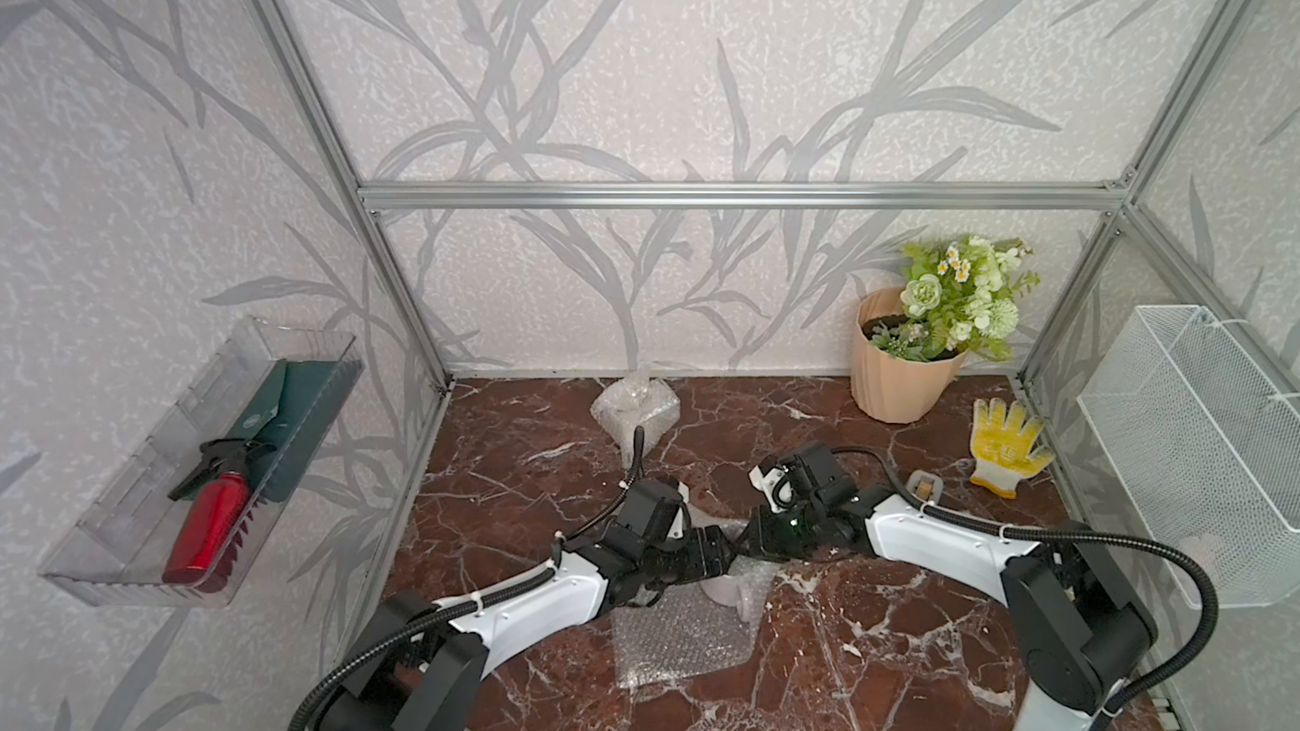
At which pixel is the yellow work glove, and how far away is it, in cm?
(1001, 446), 111.5 cm
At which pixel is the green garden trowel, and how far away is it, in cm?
(285, 415), 73.5 cm
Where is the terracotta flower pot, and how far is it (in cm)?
(878, 374), 105.1 cm
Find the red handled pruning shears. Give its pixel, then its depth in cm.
(215, 495), 62.0 cm
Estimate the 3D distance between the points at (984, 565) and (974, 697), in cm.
41.2
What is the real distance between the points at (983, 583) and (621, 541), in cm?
37.5
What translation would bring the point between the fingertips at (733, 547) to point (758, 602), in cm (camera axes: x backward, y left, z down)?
5.1, -3.1, 6.5
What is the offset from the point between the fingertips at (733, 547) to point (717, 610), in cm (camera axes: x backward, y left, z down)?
-1.8, 2.3, 9.7
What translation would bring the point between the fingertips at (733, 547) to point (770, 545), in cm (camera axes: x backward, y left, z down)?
9.4, -4.3, -2.1
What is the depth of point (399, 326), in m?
1.13
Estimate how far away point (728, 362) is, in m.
1.26
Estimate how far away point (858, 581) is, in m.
0.95
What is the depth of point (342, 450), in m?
0.96
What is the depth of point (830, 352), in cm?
124.4
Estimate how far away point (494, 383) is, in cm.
123.4
